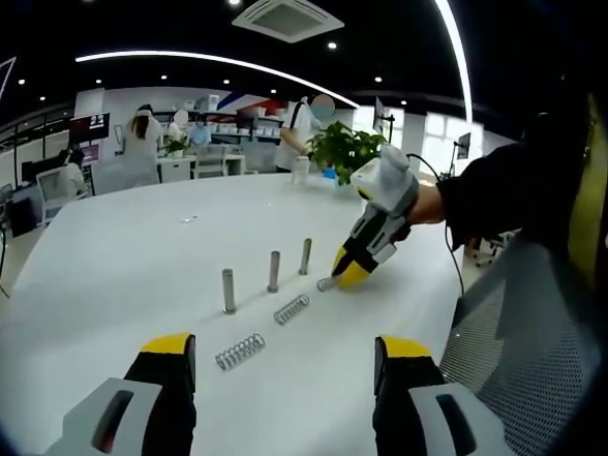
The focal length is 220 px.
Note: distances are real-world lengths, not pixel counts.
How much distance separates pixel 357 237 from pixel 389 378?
0.864 ft

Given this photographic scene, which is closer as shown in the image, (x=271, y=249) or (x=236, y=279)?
(x=236, y=279)

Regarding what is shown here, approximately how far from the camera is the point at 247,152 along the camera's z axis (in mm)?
2958

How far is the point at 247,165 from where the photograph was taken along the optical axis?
296.6 cm

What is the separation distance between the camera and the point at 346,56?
10.733 ft

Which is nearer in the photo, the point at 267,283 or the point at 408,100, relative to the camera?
the point at 267,283

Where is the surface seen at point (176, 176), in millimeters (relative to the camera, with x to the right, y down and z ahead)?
(-1742, -734, 2588)

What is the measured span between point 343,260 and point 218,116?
5.632 metres

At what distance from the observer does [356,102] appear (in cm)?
538.8

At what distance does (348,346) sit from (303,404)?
3.45 inches

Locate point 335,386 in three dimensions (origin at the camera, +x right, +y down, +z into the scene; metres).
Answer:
(0.032, 0.145, 0.163)

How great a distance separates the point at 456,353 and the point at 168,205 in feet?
2.594

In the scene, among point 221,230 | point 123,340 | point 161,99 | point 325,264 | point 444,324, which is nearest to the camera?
point 123,340

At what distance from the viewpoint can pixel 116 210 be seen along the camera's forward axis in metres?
0.513

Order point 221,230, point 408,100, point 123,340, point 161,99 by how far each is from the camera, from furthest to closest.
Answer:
point 408,100
point 161,99
point 221,230
point 123,340

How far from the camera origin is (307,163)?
1.100 m

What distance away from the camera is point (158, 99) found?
12.180 feet

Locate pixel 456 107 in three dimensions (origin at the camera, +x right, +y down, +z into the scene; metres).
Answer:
(3.717, -2.930, 3.703)

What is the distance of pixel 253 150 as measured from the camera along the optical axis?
2998mm

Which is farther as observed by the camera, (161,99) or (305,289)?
(161,99)

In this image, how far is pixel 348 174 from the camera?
868 millimetres

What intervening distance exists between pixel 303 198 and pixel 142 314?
716 mm
